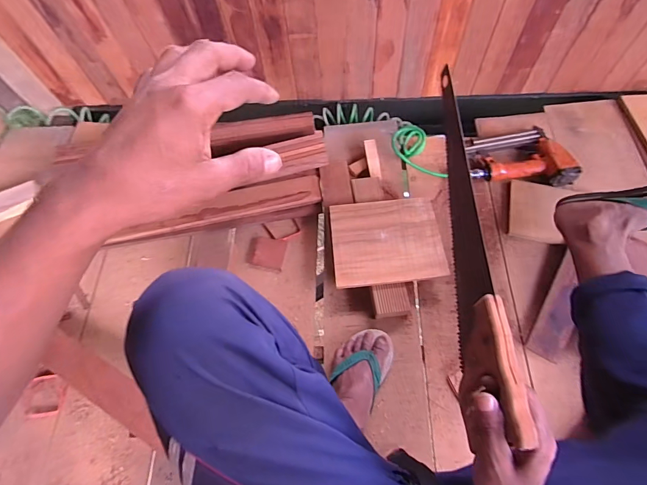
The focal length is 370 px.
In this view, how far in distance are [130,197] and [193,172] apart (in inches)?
1.57

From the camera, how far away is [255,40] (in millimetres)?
859

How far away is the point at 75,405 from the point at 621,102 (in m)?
1.363

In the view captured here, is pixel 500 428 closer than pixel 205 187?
No

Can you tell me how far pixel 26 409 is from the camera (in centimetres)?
71.8

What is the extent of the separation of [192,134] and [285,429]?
0.286 meters

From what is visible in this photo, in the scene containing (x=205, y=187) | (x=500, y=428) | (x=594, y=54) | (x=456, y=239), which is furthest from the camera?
(x=594, y=54)

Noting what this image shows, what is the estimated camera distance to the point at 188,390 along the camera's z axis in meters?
0.327

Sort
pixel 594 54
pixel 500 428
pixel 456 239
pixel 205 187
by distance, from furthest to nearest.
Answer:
pixel 594 54 > pixel 456 239 > pixel 500 428 > pixel 205 187

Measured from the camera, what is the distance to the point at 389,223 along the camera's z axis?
78.0 centimetres

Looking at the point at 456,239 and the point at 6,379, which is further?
the point at 456,239

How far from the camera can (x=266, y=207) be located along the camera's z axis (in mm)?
852

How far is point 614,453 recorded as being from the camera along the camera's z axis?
0.427 metres

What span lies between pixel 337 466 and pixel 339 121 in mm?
860

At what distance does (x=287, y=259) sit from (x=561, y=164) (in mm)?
634

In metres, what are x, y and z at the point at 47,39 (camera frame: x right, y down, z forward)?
(-0.642, -0.473, 0.878)

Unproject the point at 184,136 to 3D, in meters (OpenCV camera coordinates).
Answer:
(-0.087, -0.066, 0.234)

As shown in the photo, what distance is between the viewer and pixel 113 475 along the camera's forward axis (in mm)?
658

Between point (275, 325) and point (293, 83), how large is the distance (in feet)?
2.440

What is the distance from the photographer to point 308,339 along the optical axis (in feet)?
2.459

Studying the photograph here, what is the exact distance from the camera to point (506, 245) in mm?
794

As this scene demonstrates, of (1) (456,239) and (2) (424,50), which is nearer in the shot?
(1) (456,239)

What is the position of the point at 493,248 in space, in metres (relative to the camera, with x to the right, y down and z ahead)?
(0.372, 0.013, 0.802)
